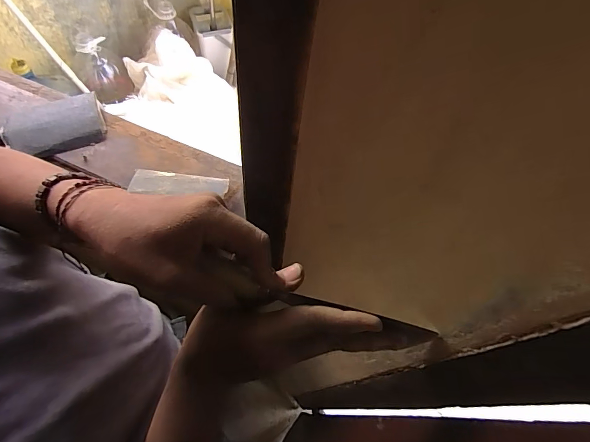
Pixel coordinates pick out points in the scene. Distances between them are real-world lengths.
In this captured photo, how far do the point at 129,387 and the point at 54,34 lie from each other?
1603mm

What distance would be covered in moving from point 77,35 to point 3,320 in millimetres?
1526

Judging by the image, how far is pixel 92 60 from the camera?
4.540 feet

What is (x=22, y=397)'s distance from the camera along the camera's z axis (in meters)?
0.203

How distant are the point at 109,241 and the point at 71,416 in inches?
4.67

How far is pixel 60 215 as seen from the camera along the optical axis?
0.235m

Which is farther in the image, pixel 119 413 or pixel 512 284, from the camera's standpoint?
pixel 119 413

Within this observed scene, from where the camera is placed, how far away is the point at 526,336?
185mm

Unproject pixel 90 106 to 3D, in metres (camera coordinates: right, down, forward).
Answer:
(-0.345, -0.194, 0.585)

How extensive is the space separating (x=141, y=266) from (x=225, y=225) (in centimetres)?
5.7

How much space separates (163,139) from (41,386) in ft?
1.492

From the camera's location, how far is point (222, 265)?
261 millimetres

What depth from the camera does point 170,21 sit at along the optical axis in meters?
1.445

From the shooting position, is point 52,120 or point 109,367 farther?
point 52,120

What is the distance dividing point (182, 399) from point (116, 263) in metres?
0.122

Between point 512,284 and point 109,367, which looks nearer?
point 512,284

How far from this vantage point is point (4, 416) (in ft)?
0.618

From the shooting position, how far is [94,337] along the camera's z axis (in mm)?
294

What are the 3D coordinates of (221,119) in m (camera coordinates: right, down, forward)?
(-0.287, -0.390, 1.381)

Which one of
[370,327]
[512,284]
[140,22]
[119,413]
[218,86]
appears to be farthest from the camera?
[140,22]

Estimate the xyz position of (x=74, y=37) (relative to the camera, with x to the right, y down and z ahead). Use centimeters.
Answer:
(-87.4, -72.3, 136.2)

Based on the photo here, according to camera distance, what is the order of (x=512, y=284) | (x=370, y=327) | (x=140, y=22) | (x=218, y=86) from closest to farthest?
(x=512, y=284), (x=370, y=327), (x=218, y=86), (x=140, y=22)

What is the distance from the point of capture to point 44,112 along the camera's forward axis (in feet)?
1.906
